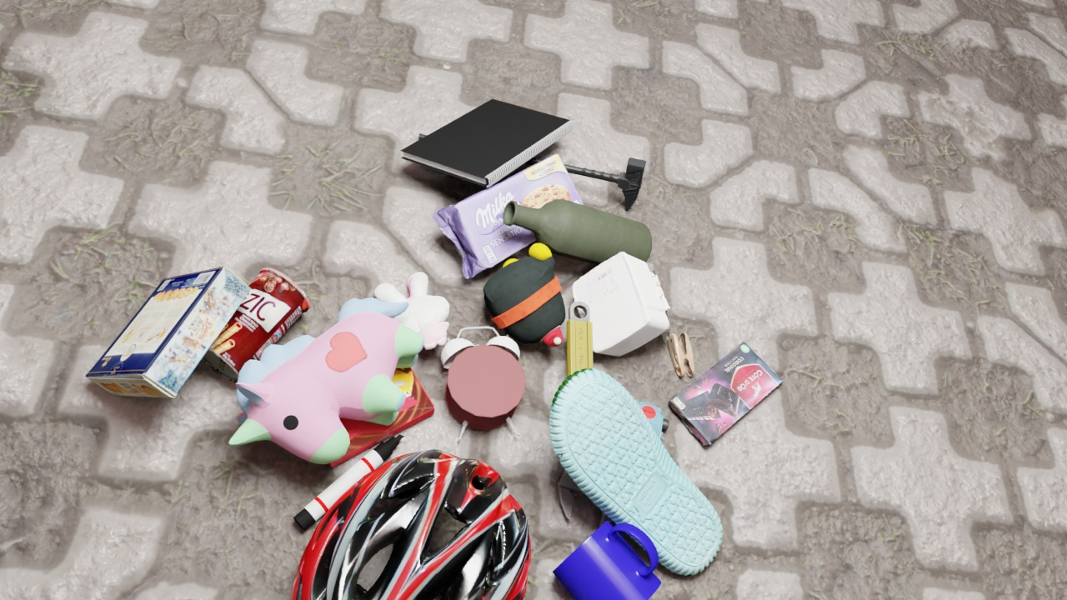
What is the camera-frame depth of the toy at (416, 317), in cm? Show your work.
Edge pixels: (384, 282), (444, 344)
Actual span across the view ≈ 10.6 cm
Span in pixels = √((444 − 384)² + (344 − 282)²) = 86 px
Focal length ≈ 760 px
Depth = focal length × actual span / span in pixels = 760 × 10.6 / 86 = 93.7 cm
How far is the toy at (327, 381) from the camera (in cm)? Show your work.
Edge pixels: (231, 444), (421, 335)
Actual span across the view ≈ 23.9 cm
Span in pixels = √((421 − 231)² + (444 − 335)²) = 219 px
Depth = focal length × actual span / span in pixels = 760 × 23.9 / 219 = 82.9 cm
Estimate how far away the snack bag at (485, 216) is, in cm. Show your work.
Edge pixels: (454, 244), (573, 183)
Actual span across the view ≈ 17.9 cm
Span in pixels = √((573 − 454)² + (244 − 183)²) = 134 px
Depth = focal length × actual span / span in pixels = 760 × 17.9 / 134 = 101.5 cm
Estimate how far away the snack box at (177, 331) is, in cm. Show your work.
Edge pixels: (225, 267), (120, 395)
Actual span across the view ≈ 18.0 cm
Span in pixels = √((225 − 120)² + (395 − 267)²) = 166 px
Depth = focal length × actual span / span in pixels = 760 × 18.0 / 166 = 82.4 cm
